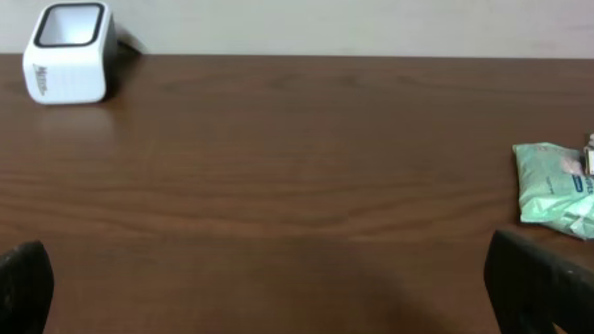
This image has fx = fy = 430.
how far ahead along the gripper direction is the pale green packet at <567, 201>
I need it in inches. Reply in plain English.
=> It's 7.5 inches.
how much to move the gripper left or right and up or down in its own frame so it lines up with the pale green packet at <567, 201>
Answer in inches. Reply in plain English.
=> Move 8.9 inches right and 4.4 inches down.
